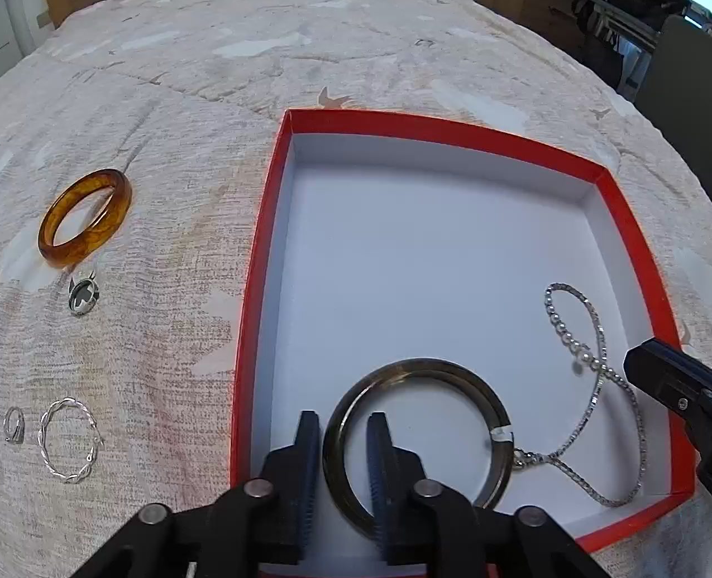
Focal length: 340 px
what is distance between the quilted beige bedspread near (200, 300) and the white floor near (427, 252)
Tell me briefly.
About 11.0 cm apart.

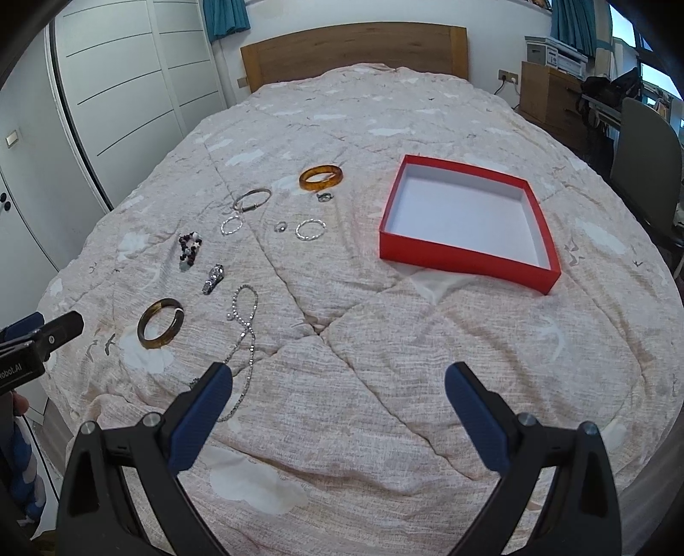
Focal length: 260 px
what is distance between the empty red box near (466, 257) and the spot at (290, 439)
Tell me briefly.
About 22.6 cm apart.

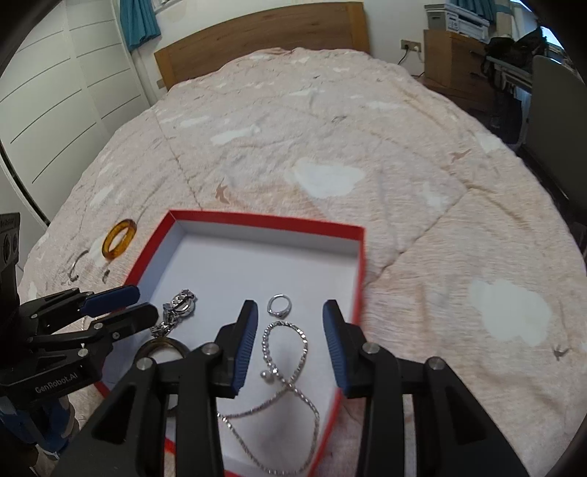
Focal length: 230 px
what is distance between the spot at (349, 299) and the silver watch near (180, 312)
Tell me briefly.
About 15.2 cm apart.

